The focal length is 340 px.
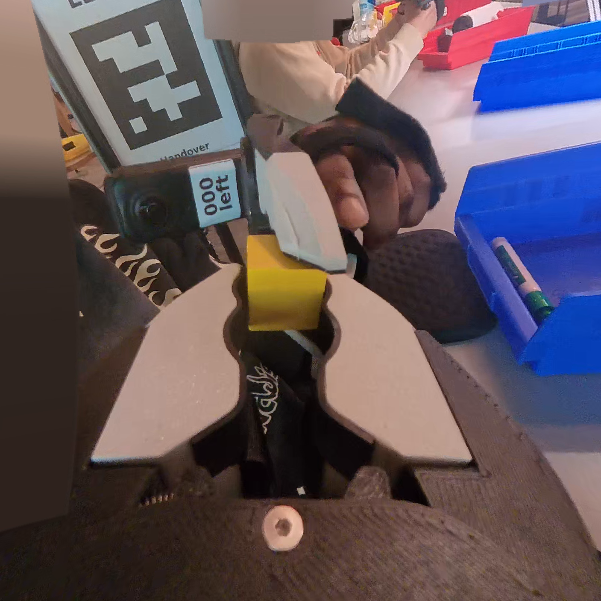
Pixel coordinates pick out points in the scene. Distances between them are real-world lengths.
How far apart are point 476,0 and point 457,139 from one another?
1.346 meters

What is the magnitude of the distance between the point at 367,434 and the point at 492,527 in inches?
0.90

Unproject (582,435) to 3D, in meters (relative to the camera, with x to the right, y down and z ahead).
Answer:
(0.198, 0.097, 0.261)

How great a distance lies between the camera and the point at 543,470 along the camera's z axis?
6.5 cm

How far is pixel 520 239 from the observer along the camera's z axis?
42.0 cm

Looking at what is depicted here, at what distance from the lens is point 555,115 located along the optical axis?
709 mm

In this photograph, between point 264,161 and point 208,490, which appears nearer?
point 208,490

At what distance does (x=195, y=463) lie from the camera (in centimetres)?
6.6

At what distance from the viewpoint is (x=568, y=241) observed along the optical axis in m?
0.405

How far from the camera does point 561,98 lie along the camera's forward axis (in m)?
0.747

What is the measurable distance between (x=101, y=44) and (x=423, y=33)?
732 millimetres

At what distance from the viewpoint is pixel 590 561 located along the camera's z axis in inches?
2.12

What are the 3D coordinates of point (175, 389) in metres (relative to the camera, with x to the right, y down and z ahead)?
(-0.028, 0.020, 0.075)

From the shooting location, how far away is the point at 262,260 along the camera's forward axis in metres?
0.110

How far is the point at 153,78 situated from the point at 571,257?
571 mm

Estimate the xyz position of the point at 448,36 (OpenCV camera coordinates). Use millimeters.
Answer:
(481, -877, 1150)

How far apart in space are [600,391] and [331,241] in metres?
0.296

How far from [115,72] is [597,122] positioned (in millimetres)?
805

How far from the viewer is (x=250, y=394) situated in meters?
0.346
